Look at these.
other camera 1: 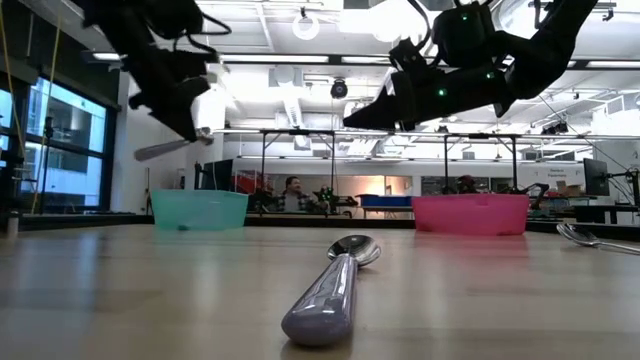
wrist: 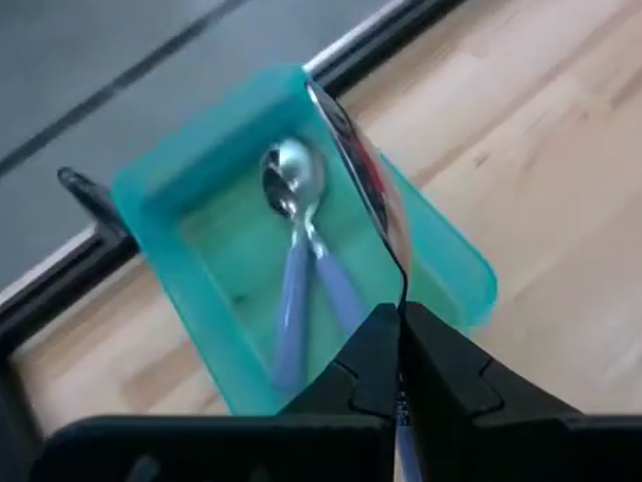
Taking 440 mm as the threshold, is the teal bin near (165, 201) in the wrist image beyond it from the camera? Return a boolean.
false

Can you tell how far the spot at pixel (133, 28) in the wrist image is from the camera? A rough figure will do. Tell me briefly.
1803 mm.

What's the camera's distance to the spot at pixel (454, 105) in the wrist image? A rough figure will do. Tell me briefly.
About 306 mm from the camera.

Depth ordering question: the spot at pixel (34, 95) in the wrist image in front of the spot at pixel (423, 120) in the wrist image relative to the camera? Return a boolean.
false

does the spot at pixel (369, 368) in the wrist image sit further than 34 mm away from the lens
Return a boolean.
true

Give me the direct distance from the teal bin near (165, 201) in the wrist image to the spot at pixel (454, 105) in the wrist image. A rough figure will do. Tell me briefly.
Straight line: 201 mm.

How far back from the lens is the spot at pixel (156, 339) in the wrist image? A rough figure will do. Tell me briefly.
Roughly 290 mm from the viewpoint.

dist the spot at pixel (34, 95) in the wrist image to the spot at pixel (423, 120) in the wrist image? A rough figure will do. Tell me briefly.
Around 1924 mm.

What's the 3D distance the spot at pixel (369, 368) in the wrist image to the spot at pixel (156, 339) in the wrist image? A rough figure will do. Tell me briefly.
About 250 mm.

